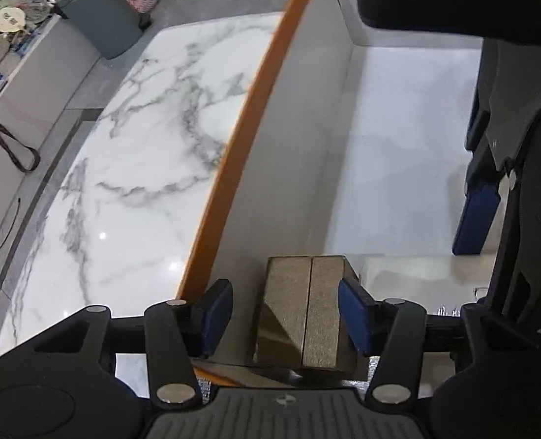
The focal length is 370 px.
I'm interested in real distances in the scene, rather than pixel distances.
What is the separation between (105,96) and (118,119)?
1.05m

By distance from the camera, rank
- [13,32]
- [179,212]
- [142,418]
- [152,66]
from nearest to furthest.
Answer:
[142,418]
[179,212]
[152,66]
[13,32]

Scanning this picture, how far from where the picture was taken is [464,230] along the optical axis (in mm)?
183

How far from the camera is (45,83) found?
1.30m

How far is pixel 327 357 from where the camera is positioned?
0.533 ft

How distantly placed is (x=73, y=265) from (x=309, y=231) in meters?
0.26

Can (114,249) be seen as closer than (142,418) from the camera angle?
No

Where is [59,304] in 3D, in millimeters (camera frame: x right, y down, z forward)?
(-226, 93, 341)

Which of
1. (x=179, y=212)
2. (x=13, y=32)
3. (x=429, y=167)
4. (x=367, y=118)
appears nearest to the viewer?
(x=429, y=167)

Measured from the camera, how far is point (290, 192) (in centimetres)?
23.0

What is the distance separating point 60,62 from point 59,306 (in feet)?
4.77

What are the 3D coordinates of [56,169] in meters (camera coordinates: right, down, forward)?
(-0.829, -0.182, 1.241)

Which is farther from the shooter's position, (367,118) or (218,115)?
(218,115)

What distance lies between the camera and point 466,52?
270 millimetres

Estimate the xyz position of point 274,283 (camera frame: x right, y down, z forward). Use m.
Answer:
(0.002, 0.034, 0.191)

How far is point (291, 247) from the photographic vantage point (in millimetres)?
233

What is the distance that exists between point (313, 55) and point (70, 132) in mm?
1373

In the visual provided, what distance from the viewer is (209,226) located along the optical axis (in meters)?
0.16

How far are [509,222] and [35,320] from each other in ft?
1.45

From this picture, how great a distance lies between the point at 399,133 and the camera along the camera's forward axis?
268 mm

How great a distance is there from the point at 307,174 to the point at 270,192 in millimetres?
53

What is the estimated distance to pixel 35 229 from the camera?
1.14 m

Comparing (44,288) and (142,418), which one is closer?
(142,418)
